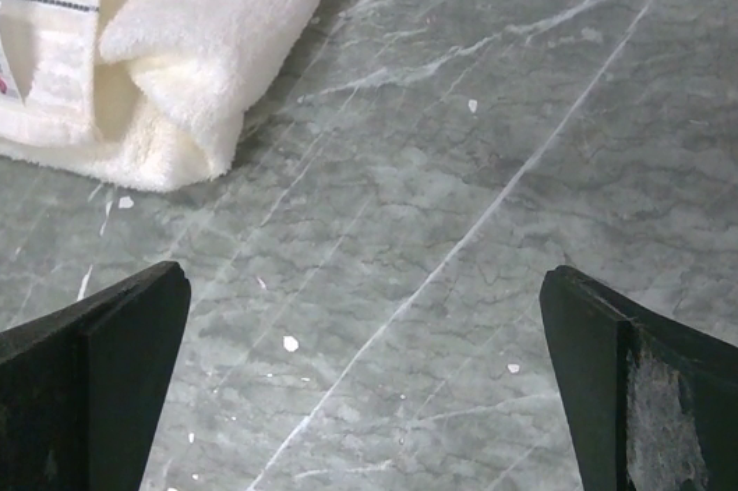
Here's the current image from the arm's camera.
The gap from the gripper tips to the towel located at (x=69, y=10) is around 0.21 meters.
